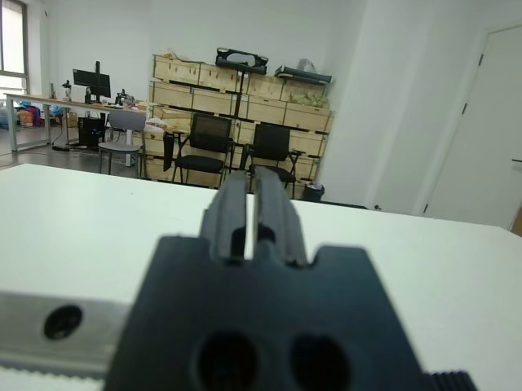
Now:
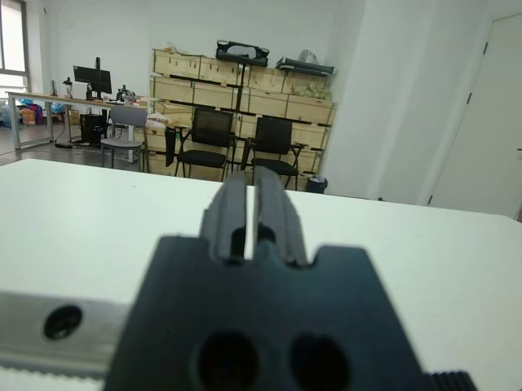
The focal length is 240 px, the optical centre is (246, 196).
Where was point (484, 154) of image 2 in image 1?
[478, 164]
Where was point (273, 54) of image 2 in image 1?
[272, 62]
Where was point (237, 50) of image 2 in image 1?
[237, 58]
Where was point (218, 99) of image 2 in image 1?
[217, 105]
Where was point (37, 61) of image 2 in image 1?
[37, 63]
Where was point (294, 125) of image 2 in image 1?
[291, 132]
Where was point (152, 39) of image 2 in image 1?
[153, 44]
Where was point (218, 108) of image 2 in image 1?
[216, 114]
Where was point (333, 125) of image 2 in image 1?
[331, 132]
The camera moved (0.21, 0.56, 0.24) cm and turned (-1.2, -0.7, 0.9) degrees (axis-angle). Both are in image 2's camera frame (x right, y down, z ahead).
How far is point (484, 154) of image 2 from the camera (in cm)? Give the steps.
Match in image 1: (478, 164)
Lens distortion: small
Without the rotation = (478, 164) rotated by (1.2, 0.7, -0.9) degrees = (484, 155)
Disparity in y = 155 − 154 = 1 px, too small to triangulate
Estimated depth ≈ 203.7 cm
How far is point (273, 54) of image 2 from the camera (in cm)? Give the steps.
Match in image 1: (272, 62)
Lens distortion: small
Without the rotation = (272, 62) rotated by (1.2, 0.7, -0.9) degrees = (273, 55)
Disparity in y = 55 − 54 = 1 px, too small to triangulate
Estimated depth ≈ 295.4 cm
